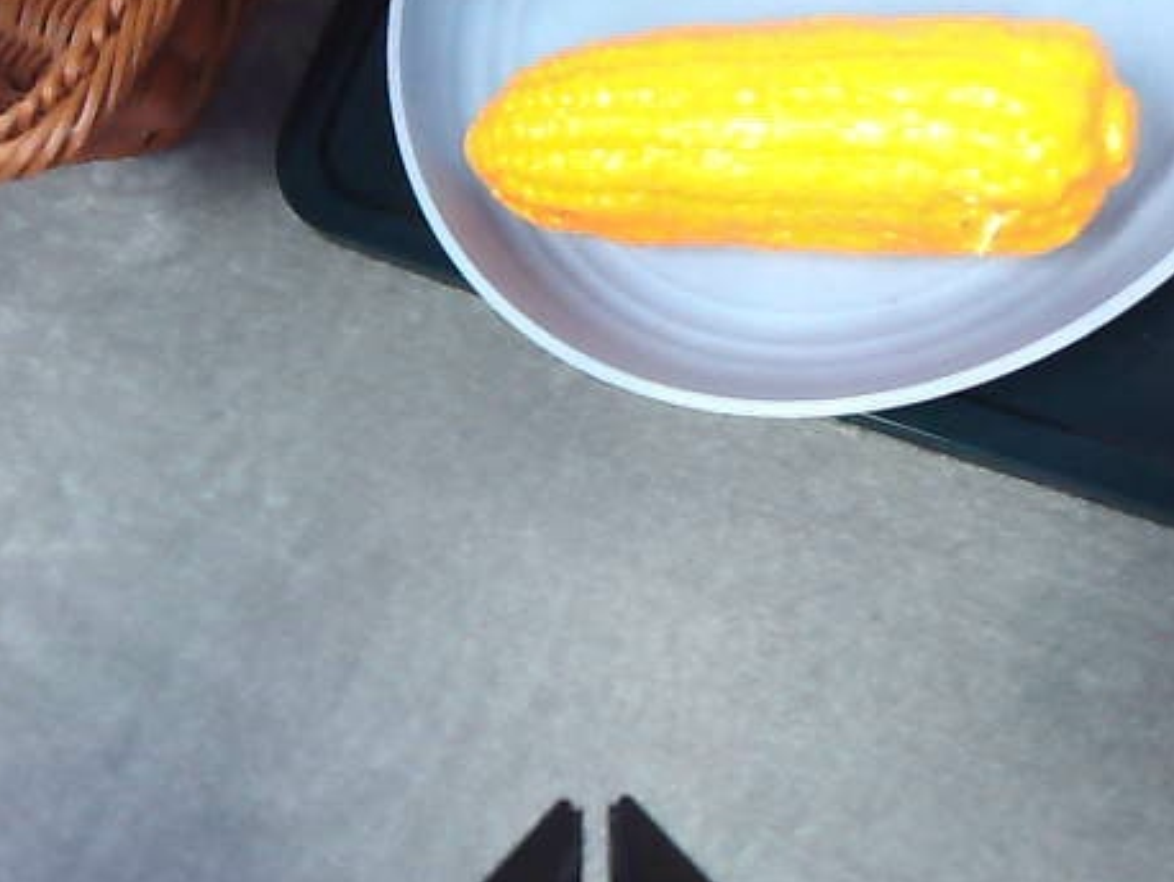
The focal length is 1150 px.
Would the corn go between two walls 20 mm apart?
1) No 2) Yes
1
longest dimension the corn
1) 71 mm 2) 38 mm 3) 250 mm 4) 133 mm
4
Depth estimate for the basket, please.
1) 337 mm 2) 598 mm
1
